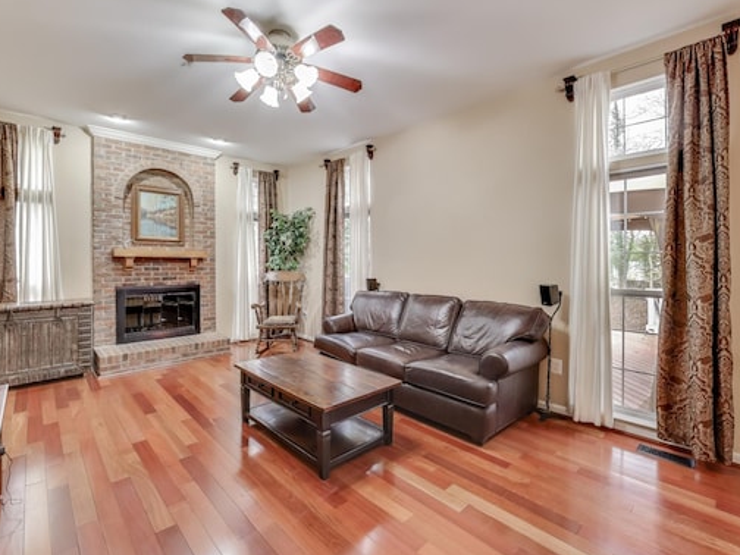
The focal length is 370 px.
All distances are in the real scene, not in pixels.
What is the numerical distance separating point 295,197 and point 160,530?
16.2ft

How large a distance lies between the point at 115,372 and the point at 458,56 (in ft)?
14.8

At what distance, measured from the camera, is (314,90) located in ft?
10.9

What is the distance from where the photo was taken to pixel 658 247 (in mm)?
2807

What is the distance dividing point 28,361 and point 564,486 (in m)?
4.73

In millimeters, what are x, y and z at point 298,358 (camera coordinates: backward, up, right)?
(-3049, -677, -604)

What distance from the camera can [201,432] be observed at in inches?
106

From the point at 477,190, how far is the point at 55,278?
471 cm

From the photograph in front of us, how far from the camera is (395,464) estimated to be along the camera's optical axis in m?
2.37

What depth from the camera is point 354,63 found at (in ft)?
9.39

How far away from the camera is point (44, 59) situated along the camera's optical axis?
2698mm

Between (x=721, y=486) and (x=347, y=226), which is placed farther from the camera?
(x=347, y=226)

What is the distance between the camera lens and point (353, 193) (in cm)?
492

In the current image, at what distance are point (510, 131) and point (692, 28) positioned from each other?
1288 mm

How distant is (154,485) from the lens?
2.07 meters

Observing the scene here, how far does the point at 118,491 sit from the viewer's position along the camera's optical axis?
6.60ft

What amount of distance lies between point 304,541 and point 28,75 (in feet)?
13.4

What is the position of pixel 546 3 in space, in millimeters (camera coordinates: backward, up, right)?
(-2245, 1651, 1057)

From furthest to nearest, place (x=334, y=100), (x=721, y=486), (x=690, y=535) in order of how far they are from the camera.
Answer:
1. (x=334, y=100)
2. (x=721, y=486)
3. (x=690, y=535)

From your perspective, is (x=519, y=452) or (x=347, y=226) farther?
(x=347, y=226)

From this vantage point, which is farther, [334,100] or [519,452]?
[334,100]

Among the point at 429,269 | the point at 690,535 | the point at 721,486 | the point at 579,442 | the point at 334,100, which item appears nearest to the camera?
the point at 690,535

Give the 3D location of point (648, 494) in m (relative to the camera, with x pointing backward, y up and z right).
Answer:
(-2.15, -1.21, 1.55)
